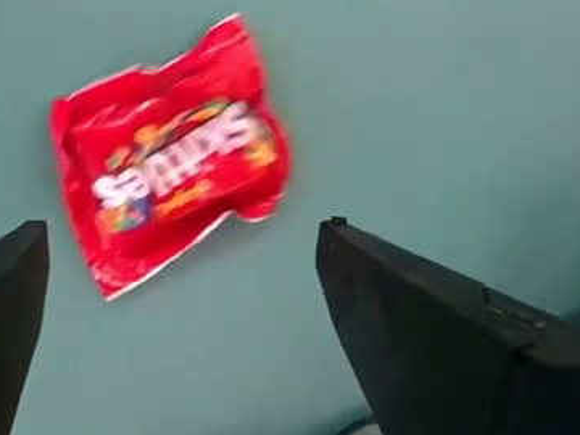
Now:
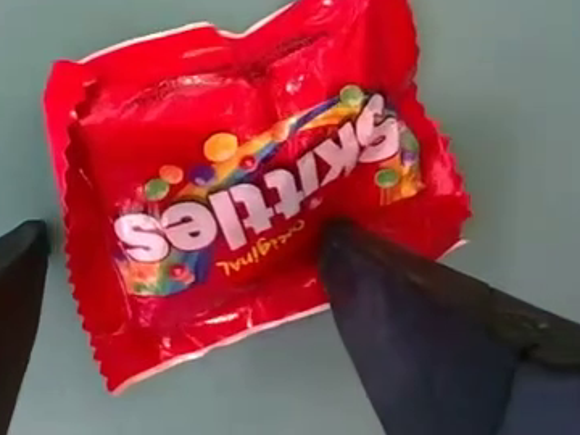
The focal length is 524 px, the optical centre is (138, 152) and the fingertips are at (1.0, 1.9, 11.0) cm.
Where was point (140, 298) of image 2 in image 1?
[114, 234]
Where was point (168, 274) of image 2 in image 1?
[127, 215]
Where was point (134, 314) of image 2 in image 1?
[112, 246]
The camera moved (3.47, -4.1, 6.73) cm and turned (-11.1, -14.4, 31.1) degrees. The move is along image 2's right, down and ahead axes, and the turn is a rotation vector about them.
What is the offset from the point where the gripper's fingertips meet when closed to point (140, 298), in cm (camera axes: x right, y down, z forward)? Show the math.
Match in image 1: (114, 234)
Lens distortion: small
Without the rotation = (114, 234) rotated by (11.1, 14.4, -31.1) degrees = (260, 102)
Parallax in y = 102 - 298 = -196 px
Pixels from centre = 102 - 152 = -50 px
Depth = (focal length × move down - pixels from centre × move ahead) / parallax = (524 × (-4.1) - (-50) × 6.73) / (-196) = (-2148.4 - (-336.5)) / (-196) = -1811.9 / (-196) = 9.2 cm
Right of the camera = (x - centre x) × depth / focal length = (140 - 138) × 9.2 / 524 = 0.0 cm
Down from the camera = (y - centre y) × depth / focal length = (298 - 152) × 9.2 / 524 = 2.6 cm
From the fingertips = (right, down, depth) - fingertips = (0.0, 2.6, 9.2) - (1.0, 1.9, 11.0) = (-1.0, 0.7, -1.8) cm
Between the fingers? yes
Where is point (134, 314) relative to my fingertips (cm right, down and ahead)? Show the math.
Match in image 1: (112, 246)
Lens distortion: small
Without the rotation = (112, 246) rotated by (11.1, 14.4, -31.1) degrees = (265, 113)
Parallax in y = 113 - 314 = -201 px
Pixels from centre = 113 - 152 = -39 px
Depth = (focal length × move down - pixels from centre × move ahead) / parallax = (524 × (-4.1) - (-39) × 6.73) / (-201) = (-2148.4 - (-262.47)) / (-201) = -1885.93 / (-201) = 9.4 cm
Right of the camera = (x - centre x) × depth / focal length = (134 - 138) × 9.4 / 524 = -0.1 cm
Down from the camera = (y - centre y) × depth / focal length = (314 - 152) × 9.4 / 524 = 2.9 cm
From the fingertips = (right, down, depth) - fingertips = (-0.1, 2.9, 9.4) - (1.0, 1.9, 11.0) = (-1.1, 1.0, -1.6) cm
Between the fingers? yes
